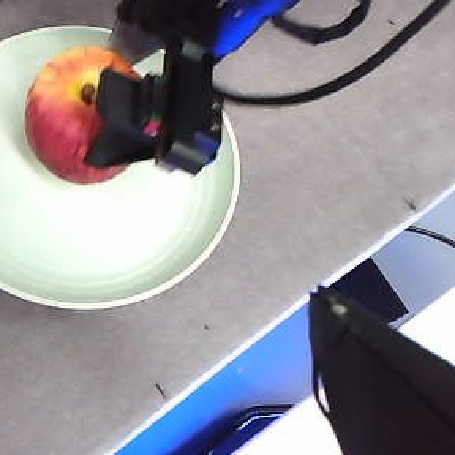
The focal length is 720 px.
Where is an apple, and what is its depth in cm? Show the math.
Location: (76, 111)
Endpoints: (68, 179), (85, 46)
Size in pixels = sqrt((85 - 68)^2 + (179 - 46)^2) = 134 px
Real size ≈ 8.0 cm
Distance = focal length * real size / size in pixels = 720 * 8.0 / 134 = 43.0 cm
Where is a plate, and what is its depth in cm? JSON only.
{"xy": [41, 247], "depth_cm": 43.6}
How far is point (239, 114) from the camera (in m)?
0.512
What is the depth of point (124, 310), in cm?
43.4
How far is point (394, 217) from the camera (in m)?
0.492
